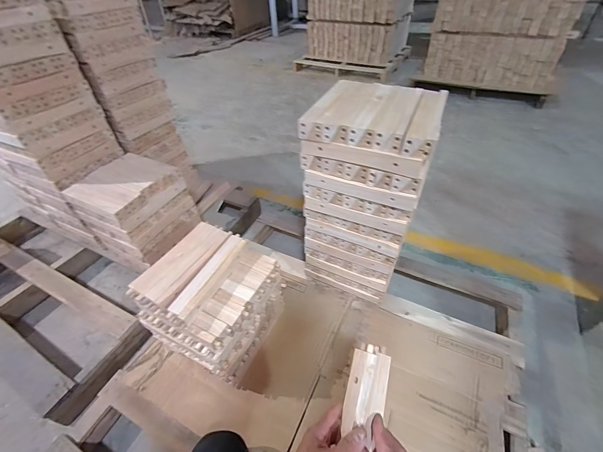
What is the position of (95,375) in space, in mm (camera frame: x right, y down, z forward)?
(-605, 441, 853)

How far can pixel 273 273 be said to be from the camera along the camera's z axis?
772mm

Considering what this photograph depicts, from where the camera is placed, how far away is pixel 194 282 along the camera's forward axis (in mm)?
697

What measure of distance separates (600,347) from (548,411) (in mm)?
292

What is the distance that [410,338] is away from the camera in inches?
32.94

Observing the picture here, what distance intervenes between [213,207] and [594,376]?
4.674 feet

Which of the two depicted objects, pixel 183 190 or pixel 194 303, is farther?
pixel 183 190

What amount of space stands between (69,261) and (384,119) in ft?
4.297

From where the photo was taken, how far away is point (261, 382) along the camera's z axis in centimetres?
78.4

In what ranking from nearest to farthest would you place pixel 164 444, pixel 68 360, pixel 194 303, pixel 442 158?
pixel 194 303 < pixel 164 444 < pixel 68 360 < pixel 442 158

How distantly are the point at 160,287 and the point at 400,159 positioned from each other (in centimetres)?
60.0

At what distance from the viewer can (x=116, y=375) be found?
0.808m

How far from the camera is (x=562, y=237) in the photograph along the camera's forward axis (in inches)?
48.99

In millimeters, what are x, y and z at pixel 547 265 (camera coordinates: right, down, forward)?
(988, 160, 1165)

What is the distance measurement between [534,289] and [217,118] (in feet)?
7.387

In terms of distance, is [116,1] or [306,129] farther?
[116,1]

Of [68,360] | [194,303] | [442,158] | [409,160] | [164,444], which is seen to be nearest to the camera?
[409,160]

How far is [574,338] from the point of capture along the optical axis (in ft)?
2.998

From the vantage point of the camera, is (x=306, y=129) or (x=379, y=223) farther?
(x=379, y=223)

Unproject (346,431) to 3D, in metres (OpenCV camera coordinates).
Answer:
(0.068, 0.309, 0.436)

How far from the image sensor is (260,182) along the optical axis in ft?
5.668

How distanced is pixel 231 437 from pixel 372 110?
2.478ft

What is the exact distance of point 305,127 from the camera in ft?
1.951
